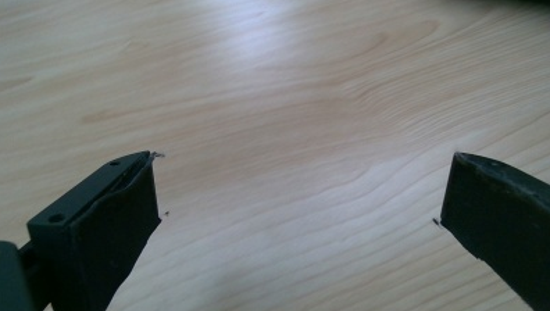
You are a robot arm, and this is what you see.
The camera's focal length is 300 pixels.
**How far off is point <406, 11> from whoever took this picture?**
about 23.7 cm

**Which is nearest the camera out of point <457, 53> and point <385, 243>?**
point <385, 243>

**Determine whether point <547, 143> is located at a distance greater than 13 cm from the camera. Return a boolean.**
true

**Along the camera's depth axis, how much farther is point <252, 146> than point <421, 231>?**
about 2.7 cm

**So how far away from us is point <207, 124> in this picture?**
about 18.7 cm

